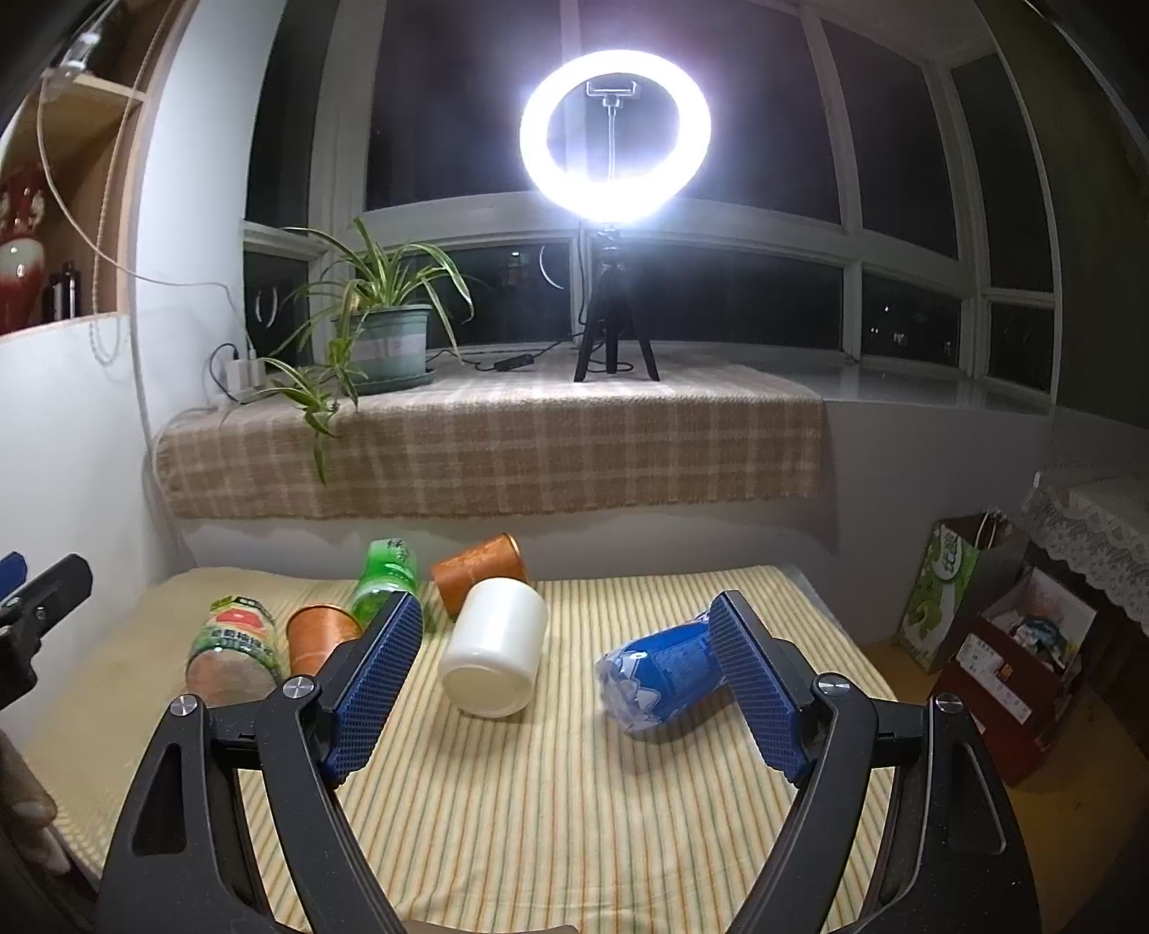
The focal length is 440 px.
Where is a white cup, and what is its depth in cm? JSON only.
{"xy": [488, 666], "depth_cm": 27.3}
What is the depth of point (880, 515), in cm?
52.8
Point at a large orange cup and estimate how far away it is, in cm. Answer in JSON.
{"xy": [492, 559], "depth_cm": 40.6}
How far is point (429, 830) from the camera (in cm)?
19.8
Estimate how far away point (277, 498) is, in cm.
48.1
